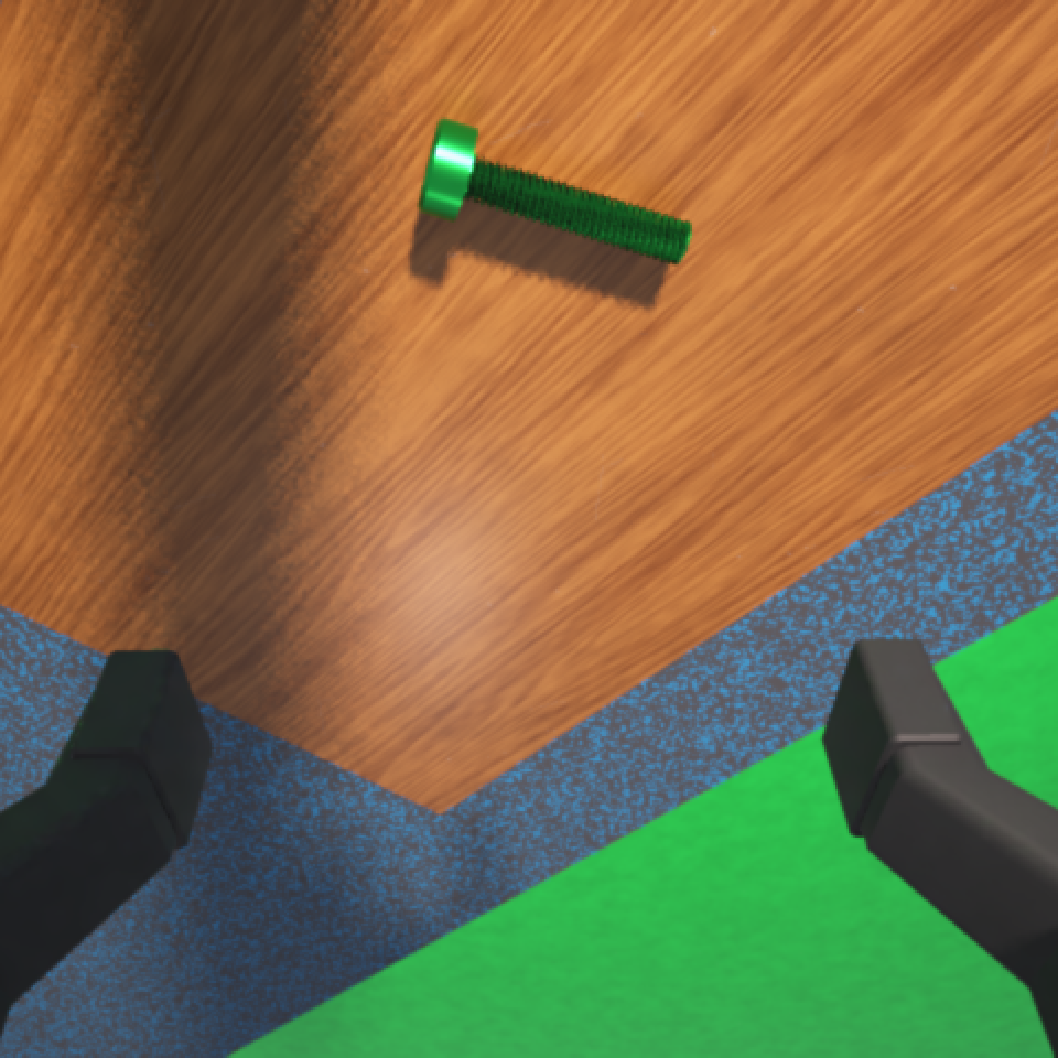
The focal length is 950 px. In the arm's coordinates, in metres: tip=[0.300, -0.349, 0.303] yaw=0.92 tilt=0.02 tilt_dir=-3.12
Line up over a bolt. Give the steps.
Bolt: pixel (541, 199)
Going straight down, the gripper lands at: (517, 120)
Gap right in the picture ≈ 0.008 m
Gap up in the picture ≈ -0.018 m
Picture right, in the arm's axes = (cos(yaw), sin(yaw)) = (cos(0.92), sin(0.92)) = (0.606, 0.796)
Picture up, in the arm's axes = (-sin(yaw), cos(yaw)) = (-0.796, 0.606)
Move = gap right × picture right + gap up × picture up = 0.008 × (0.606, 0.796) + (-0.018) × (-0.796, 0.606) = (0.019, -0.005) m
New position = tip + move = (0.300, -0.349) + (0.019, -0.005) = (0.319, -0.354) m
Distance to move = √(0.019² + (-0.005)²) = 0.01965 m
Lined up before the move (within 0.02 m)? 0.01965 < 0.02, so yes
